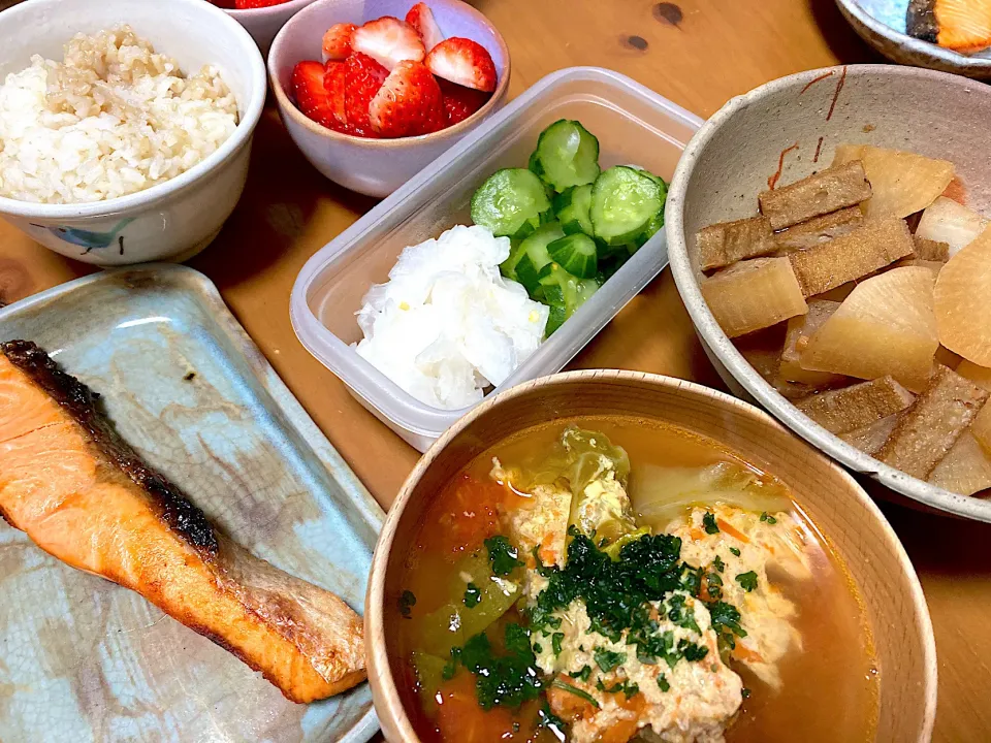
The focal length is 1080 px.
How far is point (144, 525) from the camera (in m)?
0.32
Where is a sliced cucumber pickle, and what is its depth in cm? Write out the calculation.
Location: (624, 204)
Endpoints: (604, 240), (641, 171)
Size in the image = √((641 - 604)² + (240 - 171)²) = 78 px
Real size ≈ 2.6 cm
Distance from the camera = focal length × real size / size in the image = 1080 × 2.6 / 78 = 36.0 cm
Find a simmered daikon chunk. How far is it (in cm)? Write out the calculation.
Location: (881, 330)
Endpoints: (808, 368), (931, 301)
Size in the image = √((931 - 808)² + (368 - 301)²) = 140 px
Real size ≈ 4.0 cm
Distance from the camera = focal length × real size / size in the image = 1080 × 4.0 / 140 = 30.9 cm
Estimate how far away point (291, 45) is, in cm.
38.0
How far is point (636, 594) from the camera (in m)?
0.27
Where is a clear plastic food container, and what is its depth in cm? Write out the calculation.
Location: (448, 206)
Endpoints: (321, 361), (656, 95)
Size in the image = √((656 - 321)² + (361 - 95)²) = 428 px
Real size ≈ 14.4 cm
Distance from the camera = focal length × real size / size in the image = 1080 × 14.4 / 428 = 36.3 cm
